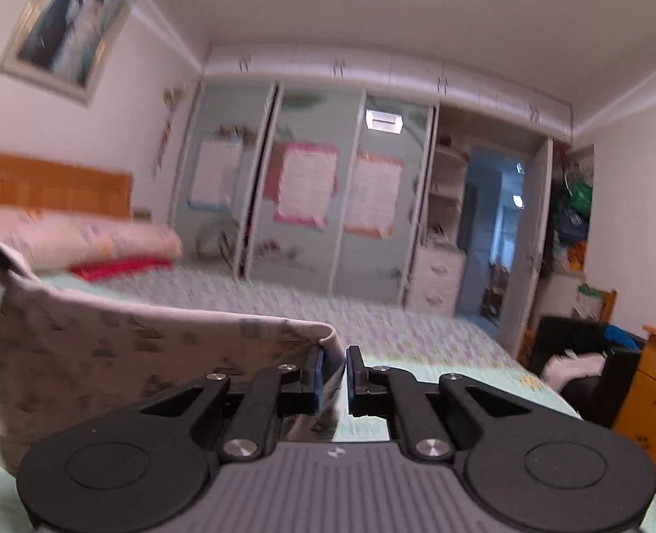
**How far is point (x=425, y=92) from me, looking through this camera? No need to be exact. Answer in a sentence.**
The depth is 2.4 metres.

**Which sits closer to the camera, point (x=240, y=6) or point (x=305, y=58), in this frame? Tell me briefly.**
Point (x=240, y=6), by the look of it.

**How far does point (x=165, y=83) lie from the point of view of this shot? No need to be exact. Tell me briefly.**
Somewhere near 2.1 metres.

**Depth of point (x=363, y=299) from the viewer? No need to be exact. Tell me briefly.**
Estimated at 2.6 metres.

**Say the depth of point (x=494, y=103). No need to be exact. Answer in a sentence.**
It's roughly 2.3 metres from the lens.

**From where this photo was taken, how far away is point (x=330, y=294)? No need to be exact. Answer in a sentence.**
The camera is 2.6 metres from point (x=330, y=294).

